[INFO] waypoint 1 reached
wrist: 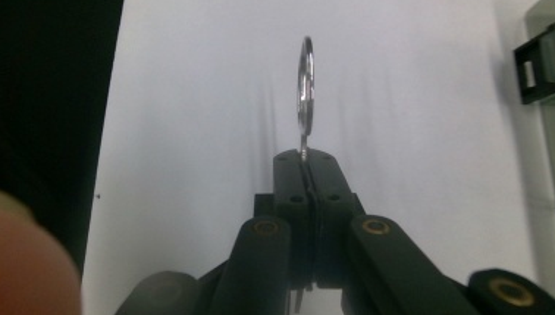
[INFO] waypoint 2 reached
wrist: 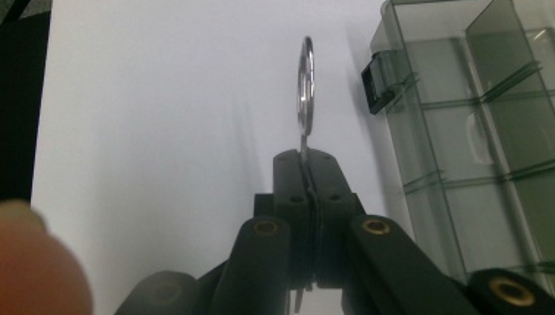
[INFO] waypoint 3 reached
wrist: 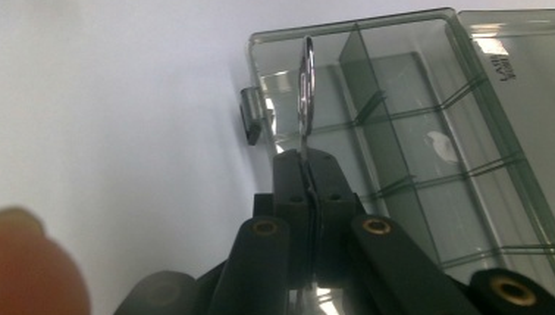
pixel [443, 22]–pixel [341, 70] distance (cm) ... 7
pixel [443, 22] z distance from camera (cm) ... 20
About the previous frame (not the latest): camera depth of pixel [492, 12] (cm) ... 18
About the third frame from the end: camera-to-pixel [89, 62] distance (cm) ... 16
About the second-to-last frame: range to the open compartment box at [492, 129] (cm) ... 19
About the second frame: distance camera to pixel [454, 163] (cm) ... 18
